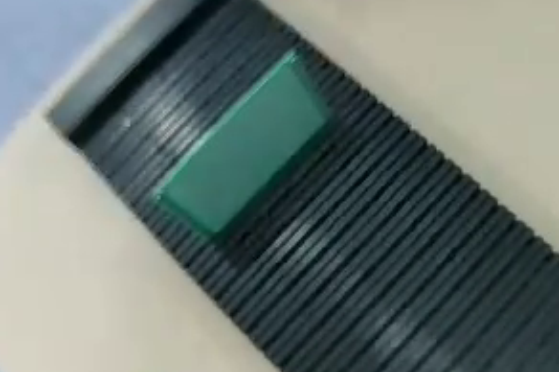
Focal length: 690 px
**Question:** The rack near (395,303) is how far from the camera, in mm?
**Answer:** Its depth is about 432 mm.

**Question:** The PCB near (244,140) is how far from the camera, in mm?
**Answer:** Its depth is about 429 mm.

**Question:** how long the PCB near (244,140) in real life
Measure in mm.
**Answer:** I'd guess 119 mm.

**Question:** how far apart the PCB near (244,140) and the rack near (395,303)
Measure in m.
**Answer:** approx 0.139 m

